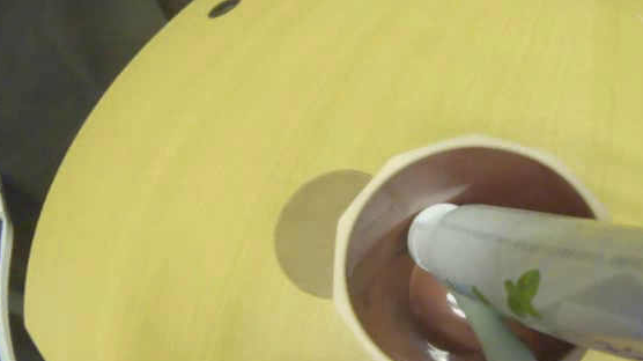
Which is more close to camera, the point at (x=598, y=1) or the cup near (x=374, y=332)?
The cup near (x=374, y=332), it seems.
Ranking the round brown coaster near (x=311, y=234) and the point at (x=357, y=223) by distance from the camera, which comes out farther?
The round brown coaster near (x=311, y=234) is further.
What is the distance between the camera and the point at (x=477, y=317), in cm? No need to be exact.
That's 8 cm.
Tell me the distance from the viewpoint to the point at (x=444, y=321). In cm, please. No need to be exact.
Close to 11 cm.
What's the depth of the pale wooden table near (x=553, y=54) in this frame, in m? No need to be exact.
The camera is 0.25 m from the pale wooden table near (x=553, y=54).
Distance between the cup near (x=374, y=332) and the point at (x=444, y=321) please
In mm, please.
It comes to 38 mm.
